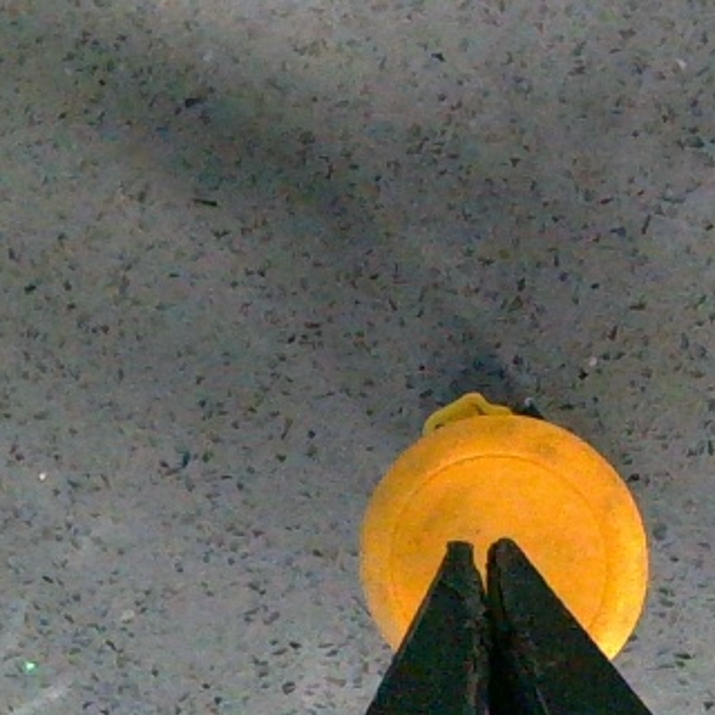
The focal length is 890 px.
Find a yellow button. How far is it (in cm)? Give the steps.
Pixel: (492, 474)
Edges: (365, 518), (644, 530)
Size in pixels = sqrt((644 - 365)**2 + (530 - 518)**2) = 279 px
Real size ~ 3.6 cm
Depth = focal length * real size / size in pixels = 890 * 3.6 / 279 = 11.5 cm
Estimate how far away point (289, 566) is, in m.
0.193
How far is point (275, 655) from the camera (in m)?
0.193
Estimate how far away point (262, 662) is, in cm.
19.3
